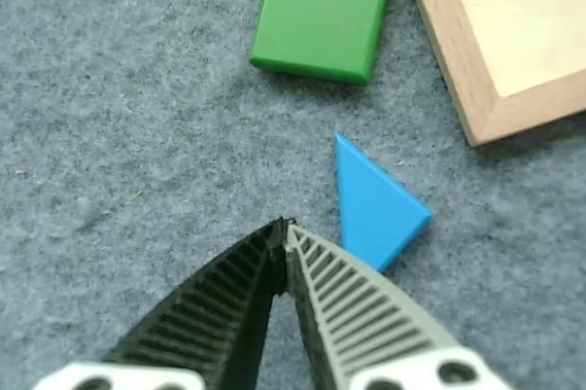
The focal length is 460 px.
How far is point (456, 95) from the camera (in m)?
0.126
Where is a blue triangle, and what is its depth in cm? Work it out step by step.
Pixel: (378, 208)
Edges: (341, 225), (386, 172)
Size in pixels = sqrt((386 - 341)^2 + (225 - 172)^2) = 70 px
Actual size ≈ 1.9 cm
Distance from the camera = focal length * actual size / size in pixels = 460 * 1.9 / 70 = 12.5 cm
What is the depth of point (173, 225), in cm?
14.5
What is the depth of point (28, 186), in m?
0.154
